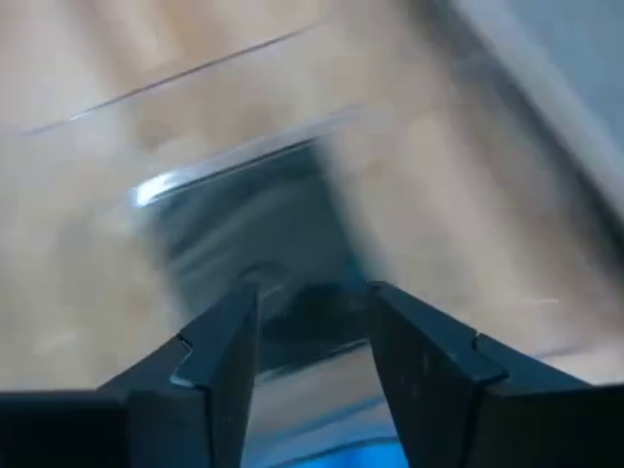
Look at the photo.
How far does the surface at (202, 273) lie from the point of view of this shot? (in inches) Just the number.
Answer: 10.4
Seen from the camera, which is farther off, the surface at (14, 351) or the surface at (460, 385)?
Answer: surface at (14, 351)
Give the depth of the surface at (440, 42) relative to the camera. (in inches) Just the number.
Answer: 11.5
